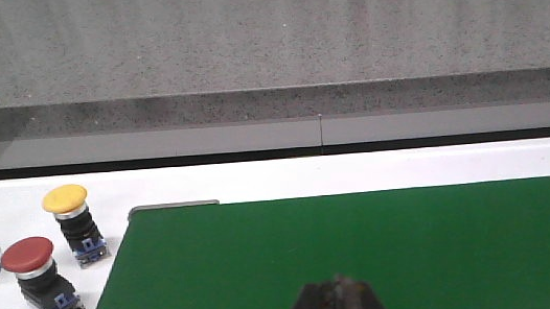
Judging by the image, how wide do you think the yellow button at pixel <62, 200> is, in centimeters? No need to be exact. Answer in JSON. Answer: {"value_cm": 4}
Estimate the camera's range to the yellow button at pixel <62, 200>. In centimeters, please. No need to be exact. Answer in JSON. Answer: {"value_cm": 46}
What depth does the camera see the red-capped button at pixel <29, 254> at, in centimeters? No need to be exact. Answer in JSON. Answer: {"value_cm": 40}
